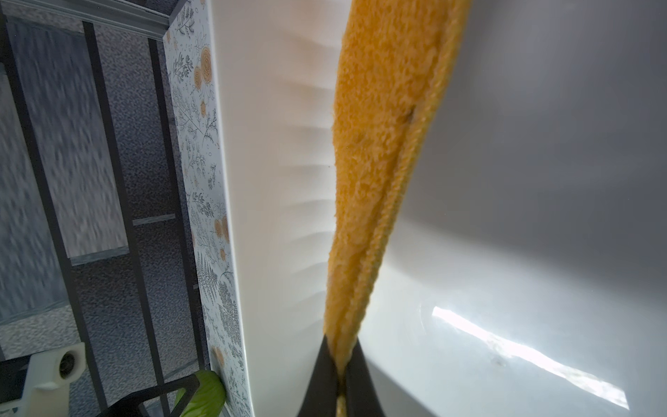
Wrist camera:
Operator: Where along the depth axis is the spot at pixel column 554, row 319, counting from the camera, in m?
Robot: 0.090 meters
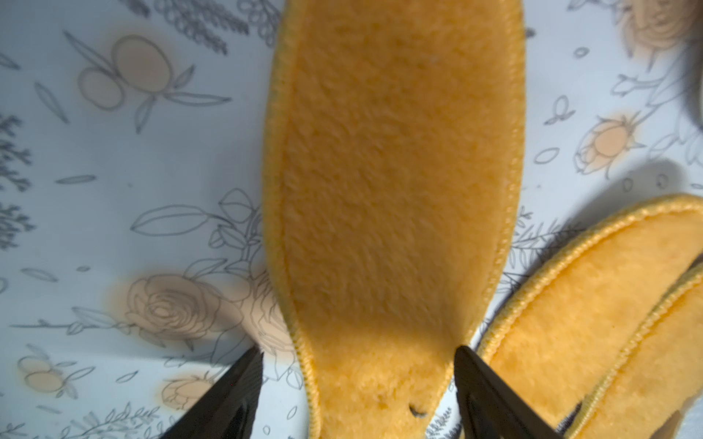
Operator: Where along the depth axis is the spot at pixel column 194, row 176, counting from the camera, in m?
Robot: 0.067 meters
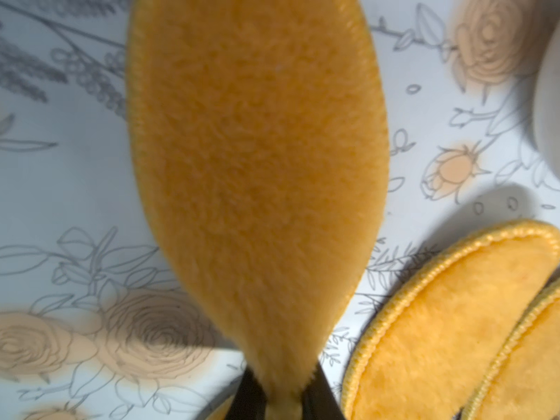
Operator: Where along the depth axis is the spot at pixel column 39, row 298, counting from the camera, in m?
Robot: 0.072 meters
